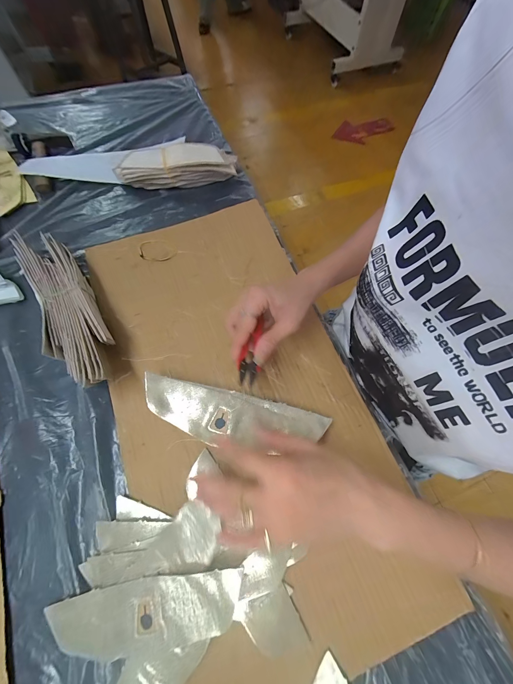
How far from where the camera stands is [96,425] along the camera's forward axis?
0.313 meters

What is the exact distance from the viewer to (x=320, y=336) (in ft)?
1.218

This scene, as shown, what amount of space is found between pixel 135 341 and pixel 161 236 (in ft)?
0.595

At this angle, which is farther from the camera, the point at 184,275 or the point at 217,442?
the point at 184,275

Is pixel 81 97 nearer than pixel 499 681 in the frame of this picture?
No

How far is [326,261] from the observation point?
341 mm

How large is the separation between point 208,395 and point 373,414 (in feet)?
0.670

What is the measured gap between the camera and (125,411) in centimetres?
32.4

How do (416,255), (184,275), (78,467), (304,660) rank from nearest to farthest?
1. (416,255)
2. (304,660)
3. (78,467)
4. (184,275)

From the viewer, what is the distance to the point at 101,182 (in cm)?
47.6

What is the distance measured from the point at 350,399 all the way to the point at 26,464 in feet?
1.248

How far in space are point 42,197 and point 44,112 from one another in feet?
0.897

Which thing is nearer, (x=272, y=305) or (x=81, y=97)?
(x=272, y=305)

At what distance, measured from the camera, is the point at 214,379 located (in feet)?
1.133

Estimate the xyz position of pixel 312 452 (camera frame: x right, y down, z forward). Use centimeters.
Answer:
(4.8, 9.6, 23.3)

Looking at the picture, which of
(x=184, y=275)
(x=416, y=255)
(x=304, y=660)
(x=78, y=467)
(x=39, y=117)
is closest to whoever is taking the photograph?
(x=416, y=255)

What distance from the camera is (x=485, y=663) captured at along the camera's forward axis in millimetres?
248

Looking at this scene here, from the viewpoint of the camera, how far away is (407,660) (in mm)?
245

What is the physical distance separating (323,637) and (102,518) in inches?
9.55

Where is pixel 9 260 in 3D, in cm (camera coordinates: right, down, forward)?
(-37.1, -12.2, 40.4)

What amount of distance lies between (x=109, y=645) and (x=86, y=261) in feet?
1.477

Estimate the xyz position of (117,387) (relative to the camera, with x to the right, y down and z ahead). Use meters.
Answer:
(-0.171, 0.057, 0.332)

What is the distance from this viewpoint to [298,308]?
1.005 feet
